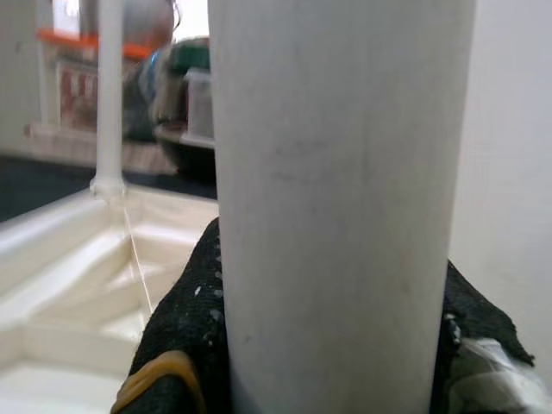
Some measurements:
Q: quick q: the point at (49, 114) farther from cam than the point at (341, 34)? Reply YES or NO.
A: YES.
Q: Quick check: how far is the point at (367, 23) from the point at (182, 283)? (Unit: centimeters) Digits only.
A: 5.5
Q: How far from the camera would you say the point at (182, 283) is? (Unit: centimeters) Digits only.
A: 6.8
